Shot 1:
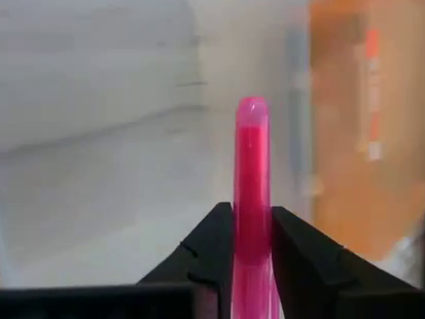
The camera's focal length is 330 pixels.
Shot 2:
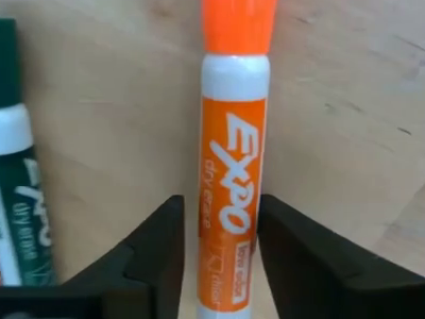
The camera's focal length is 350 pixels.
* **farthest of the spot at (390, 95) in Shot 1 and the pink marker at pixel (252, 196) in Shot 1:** The spot at (390, 95) in Shot 1
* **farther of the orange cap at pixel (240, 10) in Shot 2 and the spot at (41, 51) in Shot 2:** The spot at (41, 51) in Shot 2
